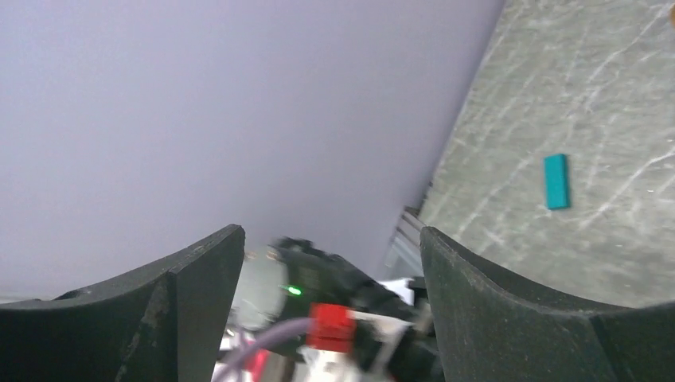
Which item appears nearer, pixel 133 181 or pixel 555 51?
pixel 555 51

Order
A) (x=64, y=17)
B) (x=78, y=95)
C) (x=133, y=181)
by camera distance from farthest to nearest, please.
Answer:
(x=133, y=181)
(x=78, y=95)
(x=64, y=17)

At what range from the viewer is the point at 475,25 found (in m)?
0.682

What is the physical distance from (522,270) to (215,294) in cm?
48.6

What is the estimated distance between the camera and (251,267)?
0.232m

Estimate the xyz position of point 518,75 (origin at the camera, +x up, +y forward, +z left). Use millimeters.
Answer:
(193, 579, -295)

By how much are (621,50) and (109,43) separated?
0.701 meters

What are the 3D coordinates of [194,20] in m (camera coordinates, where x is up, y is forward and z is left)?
(0.257, 0.520, 0.227)

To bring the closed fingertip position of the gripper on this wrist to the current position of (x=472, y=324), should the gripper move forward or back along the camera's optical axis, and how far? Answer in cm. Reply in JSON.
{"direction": "back", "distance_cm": 6.0}

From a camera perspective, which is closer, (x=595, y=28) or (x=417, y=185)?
(x=595, y=28)

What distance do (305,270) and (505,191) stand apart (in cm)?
42.8

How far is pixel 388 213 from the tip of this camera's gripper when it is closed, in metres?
0.615

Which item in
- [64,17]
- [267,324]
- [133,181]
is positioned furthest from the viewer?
[133,181]

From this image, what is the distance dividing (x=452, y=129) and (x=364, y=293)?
55.8cm

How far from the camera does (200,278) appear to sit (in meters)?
0.104

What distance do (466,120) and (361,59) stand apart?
23.3 cm

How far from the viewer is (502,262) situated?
524 millimetres

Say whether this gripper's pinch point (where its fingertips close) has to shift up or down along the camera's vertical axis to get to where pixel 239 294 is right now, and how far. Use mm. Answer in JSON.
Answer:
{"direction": "down", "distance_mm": 52}

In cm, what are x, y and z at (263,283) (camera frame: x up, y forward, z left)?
(-6.1, 22.3, 5.2)

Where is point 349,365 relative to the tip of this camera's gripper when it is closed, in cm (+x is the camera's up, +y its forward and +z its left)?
(-6.2, 0.9, -0.9)

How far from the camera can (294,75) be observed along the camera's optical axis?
595 millimetres

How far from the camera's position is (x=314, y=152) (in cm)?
65.3

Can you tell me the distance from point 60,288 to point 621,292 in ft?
2.672

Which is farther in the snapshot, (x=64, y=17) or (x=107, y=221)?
(x=107, y=221)

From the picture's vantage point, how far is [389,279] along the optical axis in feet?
2.504

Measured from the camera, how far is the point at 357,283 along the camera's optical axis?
27.4 cm

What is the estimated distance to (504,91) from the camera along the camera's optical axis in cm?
59.9
